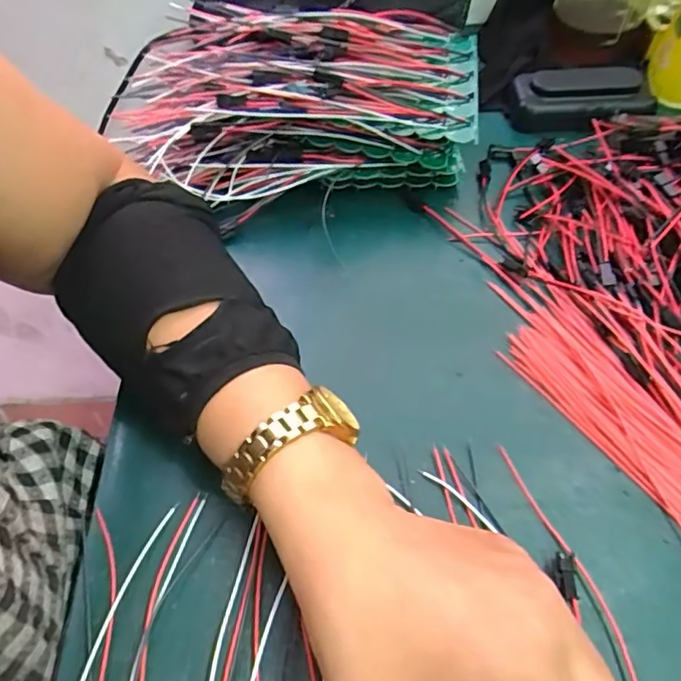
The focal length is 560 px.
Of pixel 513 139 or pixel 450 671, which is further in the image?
pixel 513 139

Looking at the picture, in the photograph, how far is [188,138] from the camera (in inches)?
13.92

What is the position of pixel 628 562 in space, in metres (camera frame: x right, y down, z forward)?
(0.125, 0.096, 0.242)

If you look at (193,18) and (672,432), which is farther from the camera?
(193,18)

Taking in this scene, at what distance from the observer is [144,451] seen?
27.9 centimetres

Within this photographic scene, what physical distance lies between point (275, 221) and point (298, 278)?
49 millimetres

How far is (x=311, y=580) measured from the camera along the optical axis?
0.605ft

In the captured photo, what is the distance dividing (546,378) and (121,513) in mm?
222

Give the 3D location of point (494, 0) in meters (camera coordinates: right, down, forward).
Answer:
(0.141, -0.313, 0.512)

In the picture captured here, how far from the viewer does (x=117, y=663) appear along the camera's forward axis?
8.71 inches

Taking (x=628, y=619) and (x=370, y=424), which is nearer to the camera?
(x=628, y=619)

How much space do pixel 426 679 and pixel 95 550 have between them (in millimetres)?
159

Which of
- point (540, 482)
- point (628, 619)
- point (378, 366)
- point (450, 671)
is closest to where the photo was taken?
point (450, 671)

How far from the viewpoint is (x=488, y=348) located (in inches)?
12.11

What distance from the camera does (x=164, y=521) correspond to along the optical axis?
25.5 cm

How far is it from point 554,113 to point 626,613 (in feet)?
1.12

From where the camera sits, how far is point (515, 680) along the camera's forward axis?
0.15 metres

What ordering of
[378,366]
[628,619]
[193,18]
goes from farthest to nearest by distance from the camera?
[193,18]
[378,366]
[628,619]

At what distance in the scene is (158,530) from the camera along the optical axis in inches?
9.94

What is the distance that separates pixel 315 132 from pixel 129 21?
0.32 m

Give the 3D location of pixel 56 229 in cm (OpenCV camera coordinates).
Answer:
(-12.7, -4.9, 24.8)

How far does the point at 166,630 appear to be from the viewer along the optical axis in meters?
0.23

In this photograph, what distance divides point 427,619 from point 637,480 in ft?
0.49
